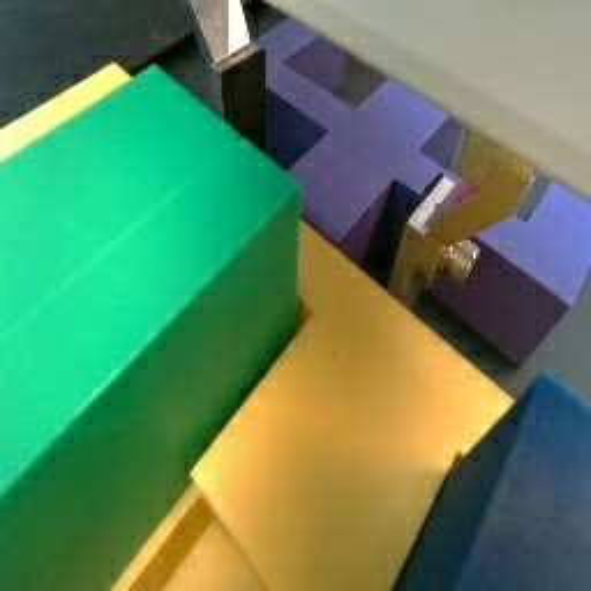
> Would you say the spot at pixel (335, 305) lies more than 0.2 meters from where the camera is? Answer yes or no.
No
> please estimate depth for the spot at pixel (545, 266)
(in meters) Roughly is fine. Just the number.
0.11
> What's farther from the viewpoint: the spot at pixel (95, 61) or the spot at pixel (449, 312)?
spot at pixel (95, 61)
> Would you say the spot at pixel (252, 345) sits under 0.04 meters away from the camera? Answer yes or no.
No
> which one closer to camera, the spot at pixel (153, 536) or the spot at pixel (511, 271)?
spot at pixel (153, 536)
